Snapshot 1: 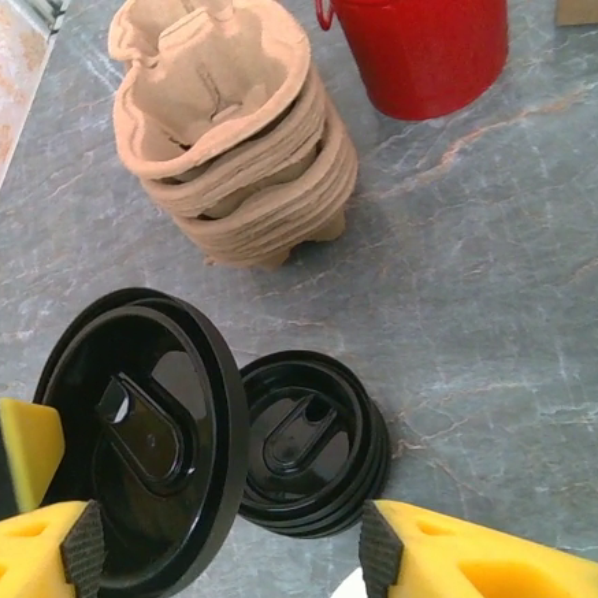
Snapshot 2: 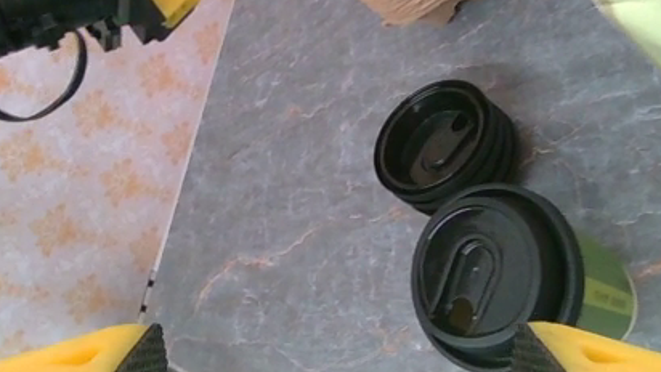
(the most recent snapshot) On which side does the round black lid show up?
Right.
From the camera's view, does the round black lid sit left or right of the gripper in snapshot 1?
Left.
